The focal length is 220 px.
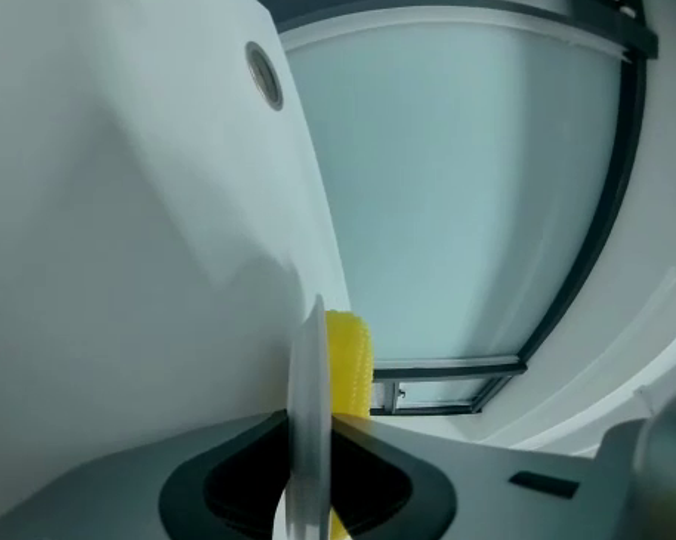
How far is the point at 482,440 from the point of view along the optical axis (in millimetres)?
1447

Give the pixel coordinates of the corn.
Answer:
[349,360]

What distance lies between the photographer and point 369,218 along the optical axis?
705 millimetres

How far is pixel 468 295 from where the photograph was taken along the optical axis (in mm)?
878

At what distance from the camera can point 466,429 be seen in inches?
61.50

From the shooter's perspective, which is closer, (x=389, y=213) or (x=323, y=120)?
(x=323, y=120)

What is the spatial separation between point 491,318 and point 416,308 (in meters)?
0.394

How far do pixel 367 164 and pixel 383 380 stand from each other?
1.183 meters

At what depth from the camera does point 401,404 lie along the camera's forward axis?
68.32 inches

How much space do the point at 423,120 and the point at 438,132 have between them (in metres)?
0.049

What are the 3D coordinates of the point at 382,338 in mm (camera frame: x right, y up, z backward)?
(237, -348, -1124)

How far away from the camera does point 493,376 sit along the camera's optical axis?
44.43 inches

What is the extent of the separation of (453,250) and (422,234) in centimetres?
13.5

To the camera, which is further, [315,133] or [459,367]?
[459,367]

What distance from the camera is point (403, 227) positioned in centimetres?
71.5

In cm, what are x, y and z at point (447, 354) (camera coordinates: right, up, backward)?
(64.4, -46.5, -118.4)

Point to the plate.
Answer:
(306,420)

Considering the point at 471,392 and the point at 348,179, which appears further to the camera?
the point at 471,392

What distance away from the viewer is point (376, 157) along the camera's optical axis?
0.586 meters
